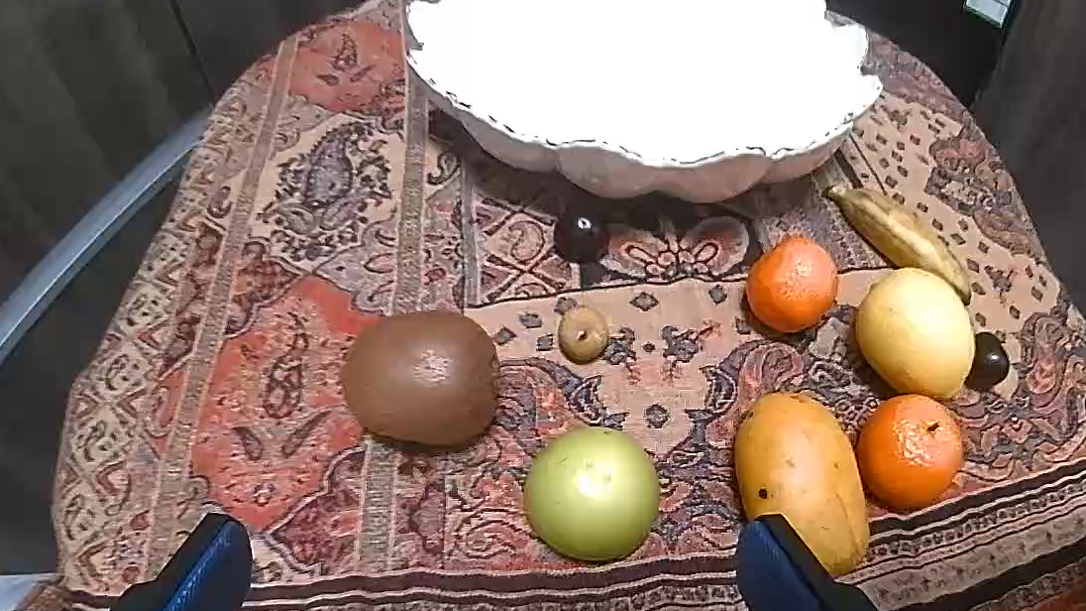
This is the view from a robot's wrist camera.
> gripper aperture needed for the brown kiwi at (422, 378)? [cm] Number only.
6.0
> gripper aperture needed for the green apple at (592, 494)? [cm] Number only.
4.7
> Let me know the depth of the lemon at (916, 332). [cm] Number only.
21.5
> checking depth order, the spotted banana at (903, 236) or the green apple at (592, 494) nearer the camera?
green apple
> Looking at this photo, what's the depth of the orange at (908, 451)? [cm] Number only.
19.7
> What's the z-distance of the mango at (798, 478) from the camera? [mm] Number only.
196
